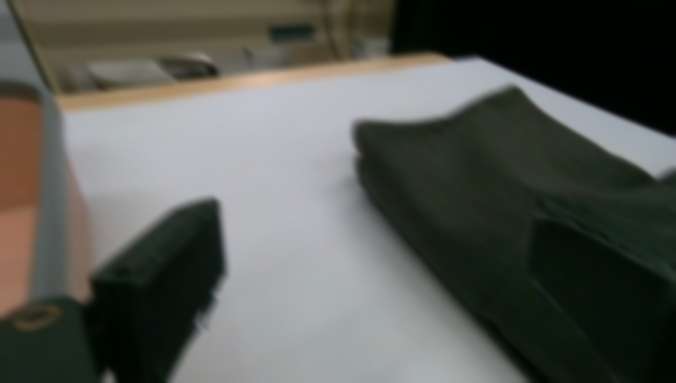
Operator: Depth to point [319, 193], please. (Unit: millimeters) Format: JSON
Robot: {"answer_mm": 288}
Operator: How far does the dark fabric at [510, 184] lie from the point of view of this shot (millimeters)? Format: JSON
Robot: {"answer_mm": 238}
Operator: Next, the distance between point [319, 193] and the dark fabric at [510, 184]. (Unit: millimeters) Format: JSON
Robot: {"answer_mm": 144}
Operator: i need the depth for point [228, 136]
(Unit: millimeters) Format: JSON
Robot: {"answer_mm": 345}
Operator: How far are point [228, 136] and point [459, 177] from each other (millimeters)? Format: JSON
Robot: {"answer_mm": 224}
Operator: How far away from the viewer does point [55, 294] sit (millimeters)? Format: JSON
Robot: {"answer_mm": 100}
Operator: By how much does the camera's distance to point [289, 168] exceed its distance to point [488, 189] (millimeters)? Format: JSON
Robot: {"answer_mm": 76}
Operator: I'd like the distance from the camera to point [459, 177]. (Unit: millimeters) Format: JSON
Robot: {"answer_mm": 244}
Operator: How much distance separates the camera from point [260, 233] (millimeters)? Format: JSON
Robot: {"answer_mm": 247}
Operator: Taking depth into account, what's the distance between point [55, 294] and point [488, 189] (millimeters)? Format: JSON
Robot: {"answer_mm": 233}
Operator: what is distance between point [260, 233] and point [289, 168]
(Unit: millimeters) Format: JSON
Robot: {"answer_mm": 84}
